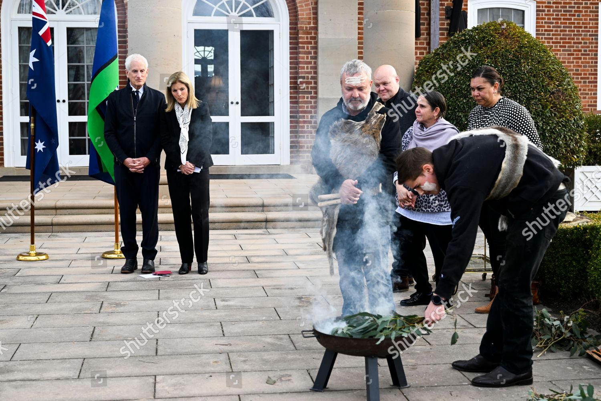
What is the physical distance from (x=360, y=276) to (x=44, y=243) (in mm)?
5072

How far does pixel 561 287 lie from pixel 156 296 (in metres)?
3.38

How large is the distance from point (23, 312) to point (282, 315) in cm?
203

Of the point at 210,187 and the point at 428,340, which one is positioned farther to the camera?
the point at 210,187

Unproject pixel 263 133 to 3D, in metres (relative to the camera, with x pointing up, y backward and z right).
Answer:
(1.37, -13.95, -0.76)

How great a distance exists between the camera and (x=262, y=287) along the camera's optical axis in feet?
20.4

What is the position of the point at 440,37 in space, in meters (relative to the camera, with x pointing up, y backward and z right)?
(3.39, -14.13, 2.91)

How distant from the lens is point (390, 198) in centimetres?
525

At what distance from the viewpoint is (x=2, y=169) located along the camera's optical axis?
1281 centimetres

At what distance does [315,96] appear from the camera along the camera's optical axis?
1354 cm

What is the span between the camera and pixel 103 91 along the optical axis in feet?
24.1

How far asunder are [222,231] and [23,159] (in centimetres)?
587

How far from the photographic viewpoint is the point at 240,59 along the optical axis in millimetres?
13602

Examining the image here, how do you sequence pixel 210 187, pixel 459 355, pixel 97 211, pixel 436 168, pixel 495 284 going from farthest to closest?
1. pixel 210 187
2. pixel 97 211
3. pixel 495 284
4. pixel 459 355
5. pixel 436 168

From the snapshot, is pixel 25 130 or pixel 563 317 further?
pixel 25 130

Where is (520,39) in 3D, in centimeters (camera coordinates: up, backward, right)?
(188, -793, 256)

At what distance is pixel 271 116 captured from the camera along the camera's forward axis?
45.2ft

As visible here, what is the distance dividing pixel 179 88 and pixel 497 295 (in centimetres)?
375

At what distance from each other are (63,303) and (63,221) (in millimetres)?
3675

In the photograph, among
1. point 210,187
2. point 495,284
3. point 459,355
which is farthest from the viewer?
point 210,187

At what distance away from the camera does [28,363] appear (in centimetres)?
422

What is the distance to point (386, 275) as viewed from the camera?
4.64 metres

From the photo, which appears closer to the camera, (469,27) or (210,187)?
(210,187)
